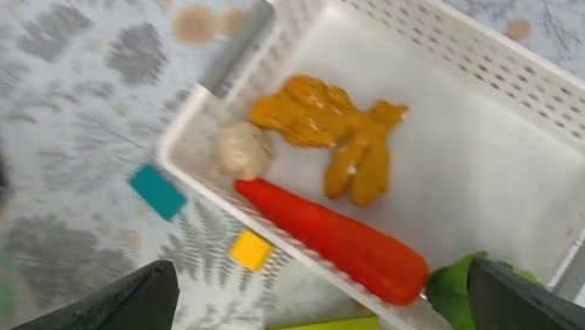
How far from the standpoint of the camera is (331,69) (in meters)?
0.461

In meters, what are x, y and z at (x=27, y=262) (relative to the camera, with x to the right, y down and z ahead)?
(-0.236, 0.088, 0.467)

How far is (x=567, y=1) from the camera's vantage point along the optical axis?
0.441 m

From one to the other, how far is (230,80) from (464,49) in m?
0.190

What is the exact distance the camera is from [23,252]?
470 millimetres

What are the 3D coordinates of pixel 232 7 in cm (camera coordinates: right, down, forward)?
(-5.4, -14.4, 49.0)

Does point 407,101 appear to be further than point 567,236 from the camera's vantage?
Yes

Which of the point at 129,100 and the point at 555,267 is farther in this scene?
the point at 129,100

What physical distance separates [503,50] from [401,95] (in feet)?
0.339

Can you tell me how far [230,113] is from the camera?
43.0 centimetres

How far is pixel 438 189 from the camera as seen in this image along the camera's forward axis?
42.3 cm

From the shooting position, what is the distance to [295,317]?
41.9 cm

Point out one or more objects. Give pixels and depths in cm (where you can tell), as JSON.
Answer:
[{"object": "teal block", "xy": [158, 189], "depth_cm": 45.2}, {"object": "white basket", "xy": [576, 118], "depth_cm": 36.6}, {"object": "green leaf", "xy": [458, 284]}, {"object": "red chili", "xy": [339, 238], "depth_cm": 39.0}]

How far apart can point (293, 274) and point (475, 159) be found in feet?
0.591

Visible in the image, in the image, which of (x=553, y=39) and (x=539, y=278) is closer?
(x=539, y=278)

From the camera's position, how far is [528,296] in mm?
102

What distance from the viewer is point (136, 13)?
50.5 cm

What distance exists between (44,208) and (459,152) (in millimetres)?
371
